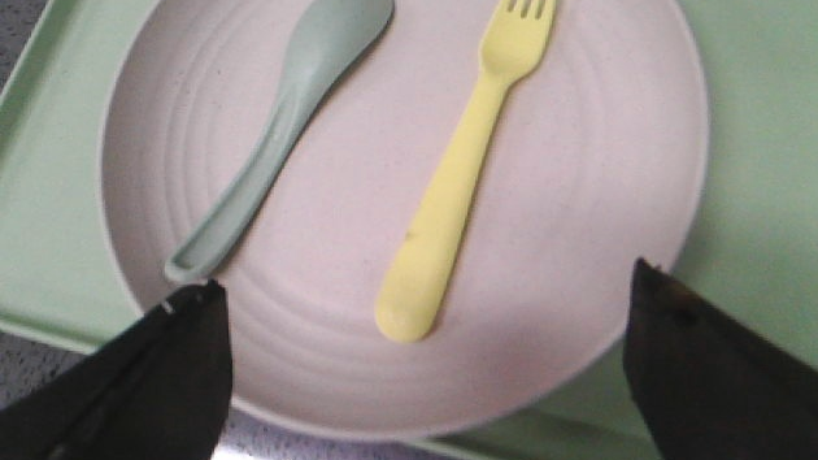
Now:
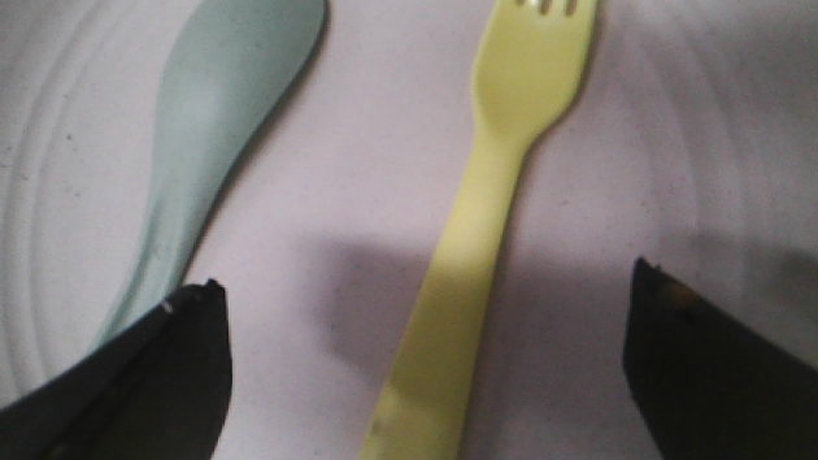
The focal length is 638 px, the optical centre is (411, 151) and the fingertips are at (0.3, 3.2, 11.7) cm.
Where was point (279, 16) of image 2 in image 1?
[366, 7]
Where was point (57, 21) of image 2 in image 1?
[225, 0]
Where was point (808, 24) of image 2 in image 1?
[664, 22]
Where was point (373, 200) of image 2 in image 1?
[413, 116]
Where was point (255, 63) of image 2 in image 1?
[347, 33]
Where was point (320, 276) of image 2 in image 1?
[377, 157]
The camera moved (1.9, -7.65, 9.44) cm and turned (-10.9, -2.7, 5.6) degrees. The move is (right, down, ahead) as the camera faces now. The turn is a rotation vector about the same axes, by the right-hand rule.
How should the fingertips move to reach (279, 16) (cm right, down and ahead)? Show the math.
In image 1: (366, 7)
Lens distortion: small
Corrected for the turn = (366, 7) rotated by (10.9, 2.7, -5.6) degrees = (373, -123)
Disparity in y = -123 - 16 = -139 px
Pixels from centre = -123 - 151 = -274 px
Depth = (focal length × move down - pixels from centre × move ahead) / disparity = (638 × (-7.65) - (-274) × 9.44) / (-139) = (-4880.7 - (-2586.56)) / (-139) = -2294.14 / (-139) = 16.5 cm
Right of the camera = (x - centre x) × depth / focal length = (279 - 411) × 16.5 / 638 = -3.4 cm
Down from the camera = (y - centre y) × depth / focal length = (16 - 151) × 16.5 / 638 = -3.5 cm
Offset = (right, down, depth) - fingertips = (-3.4, -3.5, 16.5) - (0.3, 3.2, 11.7) = (-3.7, -6.7, 4.8) cm
Between the fingers? no
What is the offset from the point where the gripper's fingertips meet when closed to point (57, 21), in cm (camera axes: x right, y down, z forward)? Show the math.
In image 1: (225, 0)
Lens distortion: small
Corrected for the turn = (225, 0) rotated by (10.9, 2.7, -5.6) degrees = (226, -114)
Disparity in x = 226 - 57 = 169 px
Pixels from centre = 226 - 411 = -185 px
Depth = (focal length × move right - pixels from centre × move ahead) / disparity = (638 × 1.9 - (-185) × 9.44) / 169 = (1212.2 - (-1746.4)) / 169 = 2958.6 / 169 = 17.5 cm
Right of the camera = (x - centre x) × depth / focal length = (57 - 411) × 17.5 / 638 = -9.7 cm
Down from the camera = (y - centre y) × depth / focal length = (21 - 151) × 17.5 / 638 = -3.6 cm
Offset = (right, down, depth) - fingertips = (-9.7, -3.6, 17.5) - (0.3, 3.2, 11.7) = (-10.0, -6.8, 5.8) cm
Between the fingers? no
